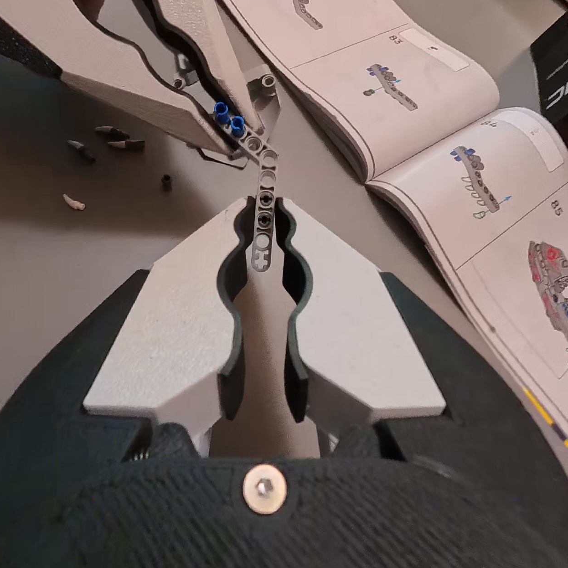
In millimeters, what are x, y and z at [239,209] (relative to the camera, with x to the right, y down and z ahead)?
(-15, -25, 117)

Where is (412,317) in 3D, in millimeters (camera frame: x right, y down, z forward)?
(28, 6, 85)

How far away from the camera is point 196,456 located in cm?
5.6

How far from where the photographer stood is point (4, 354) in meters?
0.158

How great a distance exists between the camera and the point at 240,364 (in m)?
0.079

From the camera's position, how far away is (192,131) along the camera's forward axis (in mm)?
131

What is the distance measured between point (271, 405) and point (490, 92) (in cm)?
24.6

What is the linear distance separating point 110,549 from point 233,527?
0.015 m

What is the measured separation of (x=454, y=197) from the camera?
0.684 feet

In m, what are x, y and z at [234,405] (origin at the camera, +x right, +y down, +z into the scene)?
(-0.011, 0.025, 0.083)

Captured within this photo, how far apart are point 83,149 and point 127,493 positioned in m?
0.183

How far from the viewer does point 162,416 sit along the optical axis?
6.6 centimetres

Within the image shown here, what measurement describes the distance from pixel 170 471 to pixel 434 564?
0.035m

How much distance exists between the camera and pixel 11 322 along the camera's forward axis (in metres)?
0.161

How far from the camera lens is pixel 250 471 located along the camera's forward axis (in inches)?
2.20

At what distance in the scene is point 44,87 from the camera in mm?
188
